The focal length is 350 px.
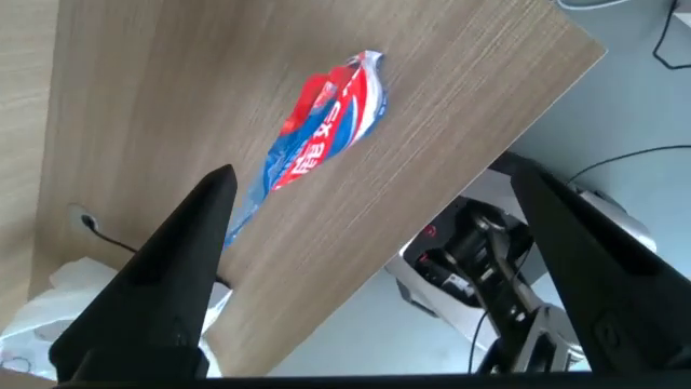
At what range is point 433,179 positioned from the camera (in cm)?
34.3

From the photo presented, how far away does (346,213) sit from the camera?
1.269 ft

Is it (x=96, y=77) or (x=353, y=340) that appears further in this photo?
(x=353, y=340)

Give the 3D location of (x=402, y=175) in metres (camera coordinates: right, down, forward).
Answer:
(0.056, -0.017, 0.350)

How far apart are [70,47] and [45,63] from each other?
0.031 meters

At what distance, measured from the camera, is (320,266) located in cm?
42.9

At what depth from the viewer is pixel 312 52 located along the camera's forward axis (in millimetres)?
322

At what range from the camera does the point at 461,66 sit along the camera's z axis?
0.969 ft

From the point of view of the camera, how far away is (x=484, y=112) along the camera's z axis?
0.306m

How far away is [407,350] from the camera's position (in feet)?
5.207

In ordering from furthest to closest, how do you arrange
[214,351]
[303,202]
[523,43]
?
[214,351], [303,202], [523,43]

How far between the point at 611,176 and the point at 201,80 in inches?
51.05

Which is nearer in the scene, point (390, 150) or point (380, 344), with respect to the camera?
point (390, 150)

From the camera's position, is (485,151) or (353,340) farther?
(353,340)

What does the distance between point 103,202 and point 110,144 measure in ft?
0.332

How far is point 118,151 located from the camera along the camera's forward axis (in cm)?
44.4

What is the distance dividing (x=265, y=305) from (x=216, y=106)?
10.81 inches

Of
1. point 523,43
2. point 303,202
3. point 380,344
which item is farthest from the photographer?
point 380,344

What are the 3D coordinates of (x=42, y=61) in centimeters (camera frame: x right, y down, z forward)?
(-32.3, -14.0, 37.0)

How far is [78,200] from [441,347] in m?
1.464

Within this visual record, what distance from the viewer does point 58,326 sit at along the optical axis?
1.792 feet

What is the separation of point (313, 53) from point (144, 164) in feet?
0.890

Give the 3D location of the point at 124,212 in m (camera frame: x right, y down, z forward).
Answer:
(-0.310, 0.027, 0.490)
